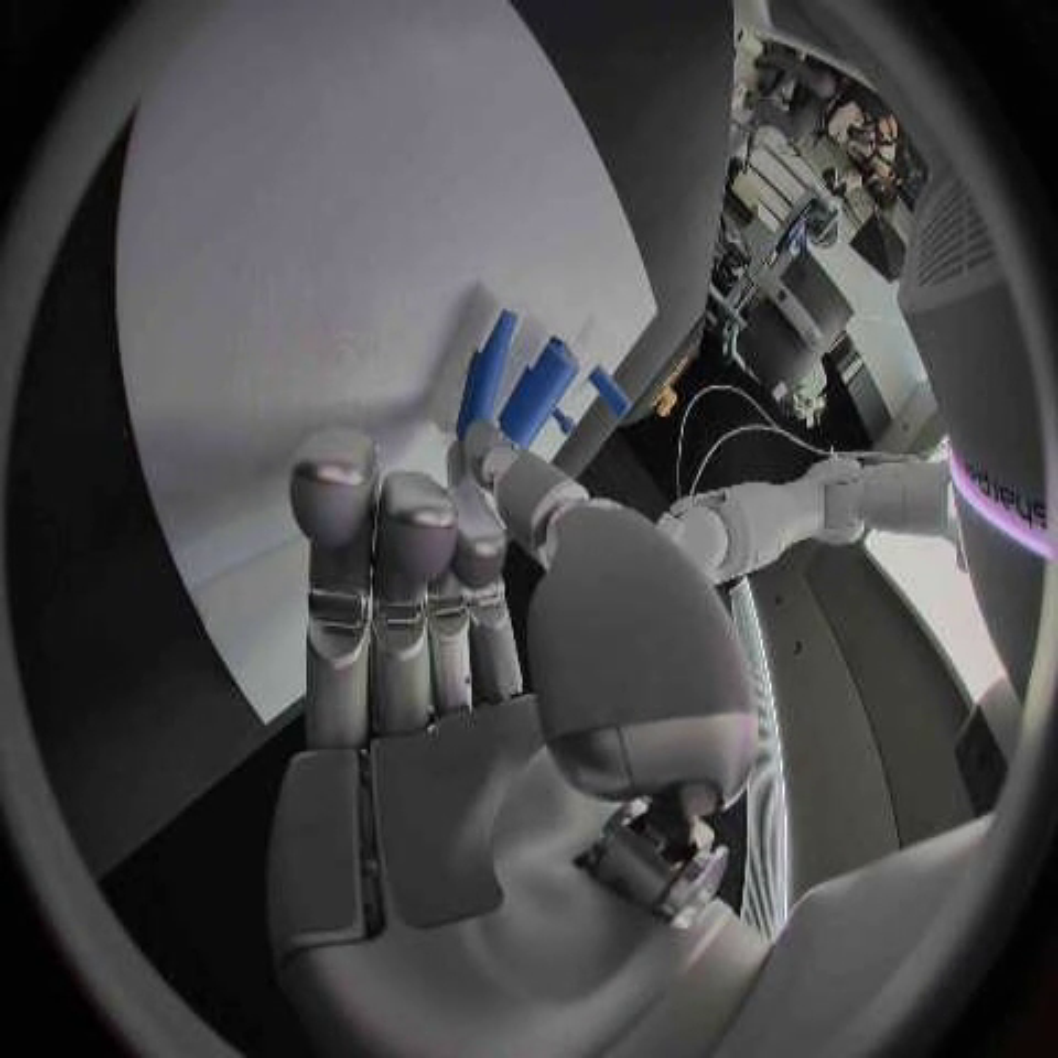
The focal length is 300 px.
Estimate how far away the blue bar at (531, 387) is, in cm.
15.0
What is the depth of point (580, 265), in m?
0.14
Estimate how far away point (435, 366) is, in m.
0.12
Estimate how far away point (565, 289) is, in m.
0.14
